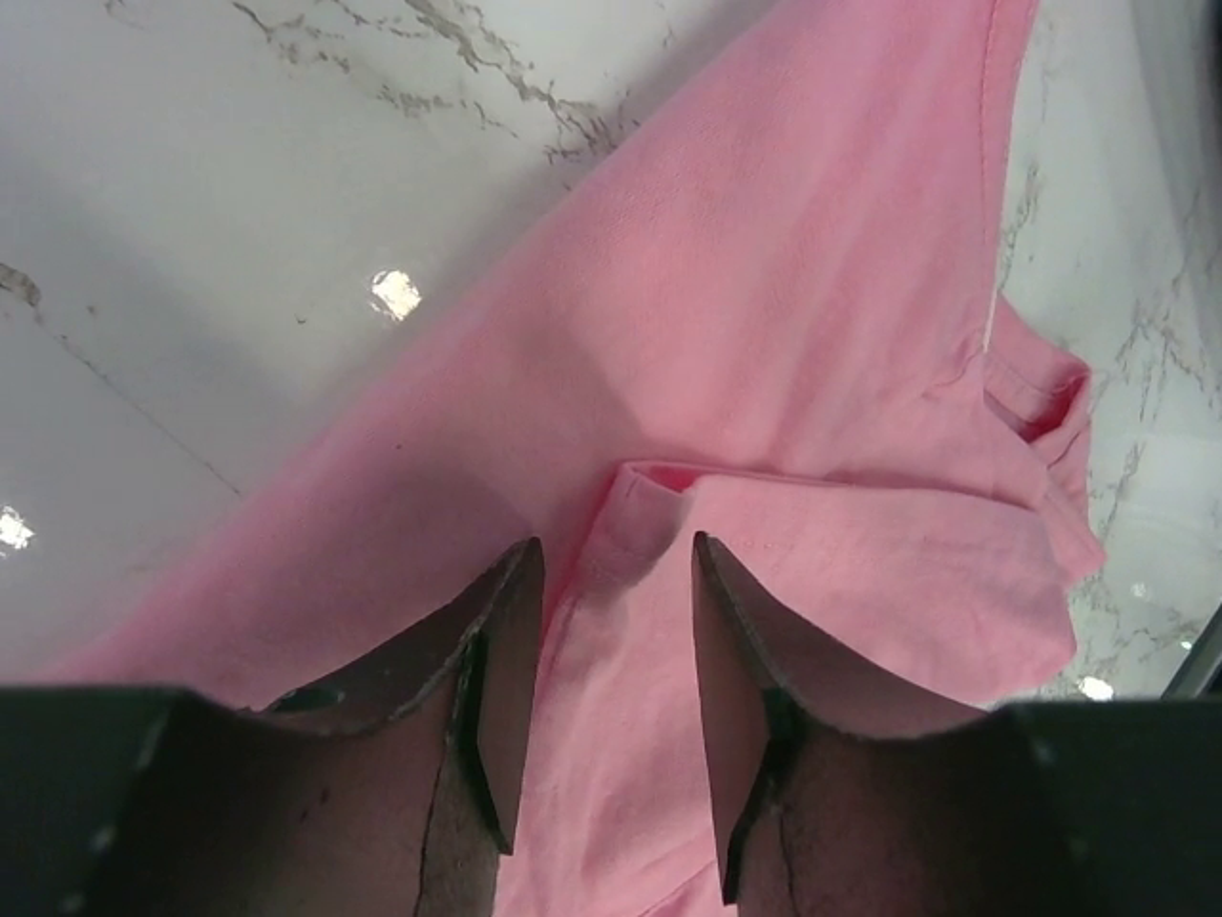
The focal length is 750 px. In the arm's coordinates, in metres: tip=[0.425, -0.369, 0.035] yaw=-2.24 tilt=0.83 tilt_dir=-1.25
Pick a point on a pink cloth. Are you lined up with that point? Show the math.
Pink cloth: at (736, 335)
Going straight down, the gripper lands at: (601, 548)
Offset right in the picture ≈ 0.035 m
Offset up in the picture ≈ 0.042 m
Picture right, in the arm's axes = (cos(yaw), sin(yaw)) = (cos(-2.24), sin(-2.24)) = (-0.620, -0.784)
Picture up, in the arm's axes = (-sin(yaw), cos(yaw)) = (0.784, -0.620)
Move = offset right × picture right + offset up × picture up = 0.035 × (-0.620, -0.784) + 0.042 × (0.784, -0.620) = (0.011, -0.053) m
New position = tip + move = (0.425, -0.369) + (0.011, -0.053) = (0.436, -0.422) m
Distance to move = √(0.011² + (-0.053)²) = 0.054 m
Lined up (within 0.02 m)? 0.054 ≥ 0.02, so no
